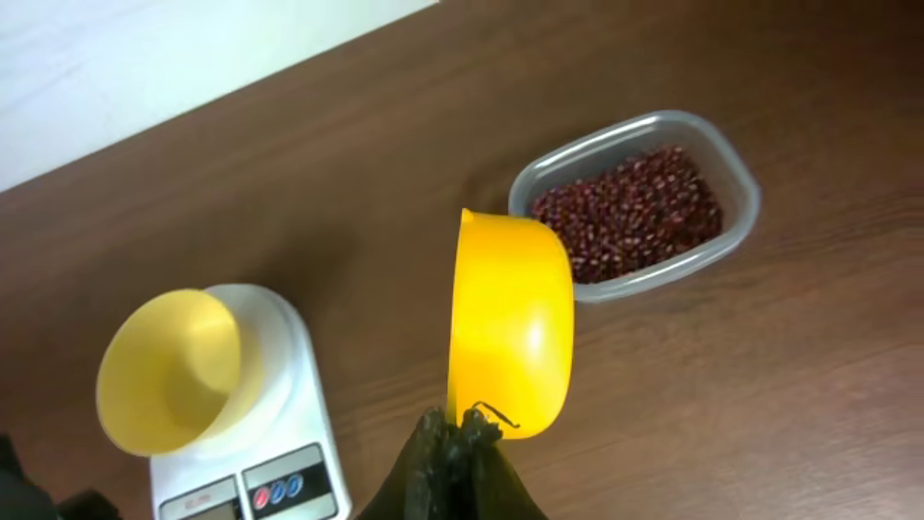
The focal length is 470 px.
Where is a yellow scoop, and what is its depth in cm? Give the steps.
Position in the image: (511, 344)
Endpoints: (451, 322), (573, 329)
Size in pixels = √((573 - 451)² + (329 - 322)²) = 122 px
Actual size ≈ 2.6 cm
Distance = focal length × actual size / size in pixels = 470 × 2.6 / 122 = 10.0 cm
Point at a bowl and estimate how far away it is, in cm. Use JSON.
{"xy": [582, 159], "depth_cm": 35.9}
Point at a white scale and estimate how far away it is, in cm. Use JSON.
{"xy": [254, 474], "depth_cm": 36.2}
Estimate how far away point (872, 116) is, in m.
0.392
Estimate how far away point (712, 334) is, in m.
0.354
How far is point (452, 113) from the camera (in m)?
0.479
